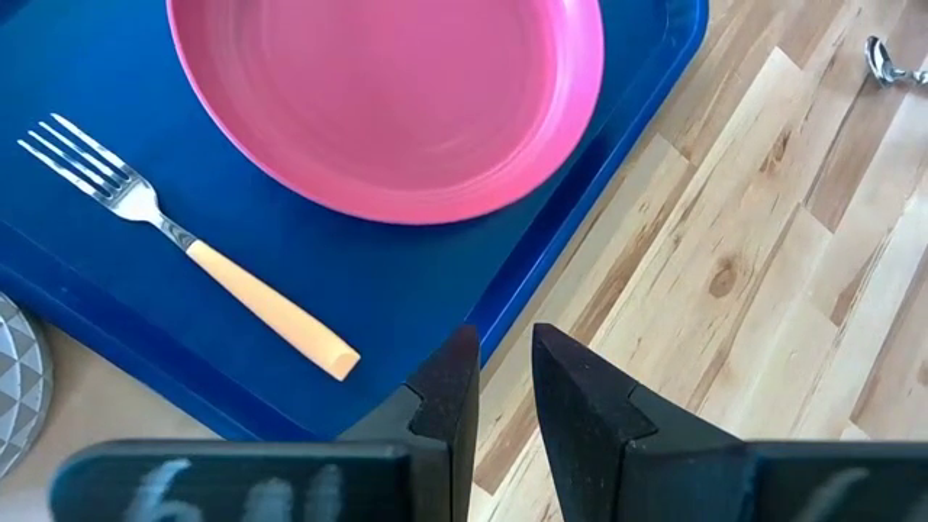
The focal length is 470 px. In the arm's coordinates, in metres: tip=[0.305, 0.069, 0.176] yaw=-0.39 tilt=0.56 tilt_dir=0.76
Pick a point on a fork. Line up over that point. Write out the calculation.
Fork: pixel (189, 248)
Going straight down, the gripper lands at: (411, 342)
Error right in the image ≈ -0.124 m
Error up in the image ≈ 0.051 m
Image right, in the arm's axes = (cos(yaw), sin(yaw)) = (cos(-0.39), sin(-0.39)) = (0.925, -0.380)
Image up, in the arm's axes = (-sin(yaw), cos(yaw)) = (0.380, 0.925)
Move = error right × image right + error up × image up = -0.124 × (0.925, -0.380) + 0.051 × (0.380, 0.925) = (-0.095, 0.094) m
New position = tip + move = (0.305, 0.069) + (-0.095, 0.094) = (0.210, 0.163) m
Length of the move = √((-0.095)² + 0.094²) = 0.134 m
Lined up already (within 0.02 m)? 0.134 ≥ 0.02, so no
